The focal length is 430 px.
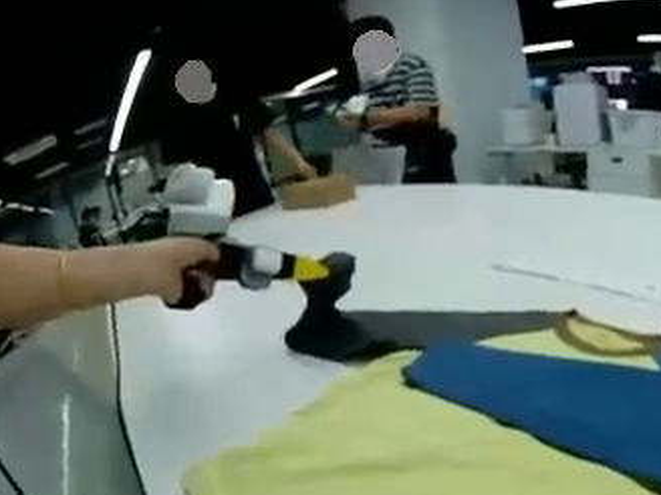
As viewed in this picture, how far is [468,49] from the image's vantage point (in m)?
2.87

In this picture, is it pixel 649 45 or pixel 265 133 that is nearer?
pixel 265 133

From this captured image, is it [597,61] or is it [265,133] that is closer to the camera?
[265,133]

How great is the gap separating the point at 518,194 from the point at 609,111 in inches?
60.85

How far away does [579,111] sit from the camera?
2119 millimetres

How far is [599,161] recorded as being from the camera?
2041 mm

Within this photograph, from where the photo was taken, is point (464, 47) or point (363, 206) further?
point (464, 47)

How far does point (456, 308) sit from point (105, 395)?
20.34 inches

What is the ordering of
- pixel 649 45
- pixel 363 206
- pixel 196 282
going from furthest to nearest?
1. pixel 649 45
2. pixel 363 206
3. pixel 196 282

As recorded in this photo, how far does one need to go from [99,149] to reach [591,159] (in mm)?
5208

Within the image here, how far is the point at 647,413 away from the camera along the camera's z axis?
23.9cm

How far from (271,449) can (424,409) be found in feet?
0.47

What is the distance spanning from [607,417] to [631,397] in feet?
0.11

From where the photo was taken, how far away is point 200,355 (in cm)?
58.7

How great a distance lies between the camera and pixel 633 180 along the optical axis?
188.5 cm

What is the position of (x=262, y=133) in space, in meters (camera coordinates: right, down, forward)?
(-0.292, -0.473, 1.718)

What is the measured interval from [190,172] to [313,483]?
30.6cm

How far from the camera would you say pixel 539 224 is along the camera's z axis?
0.77m

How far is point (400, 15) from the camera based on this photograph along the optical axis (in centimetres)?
302.1

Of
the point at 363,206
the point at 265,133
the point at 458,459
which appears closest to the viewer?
the point at 458,459

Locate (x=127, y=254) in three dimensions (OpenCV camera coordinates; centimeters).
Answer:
(-18.8, -0.2, 36.4)

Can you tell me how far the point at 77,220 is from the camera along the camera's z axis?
476.4 cm

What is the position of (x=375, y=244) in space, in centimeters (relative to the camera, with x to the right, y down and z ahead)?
(9.3, -0.6, 88.0)
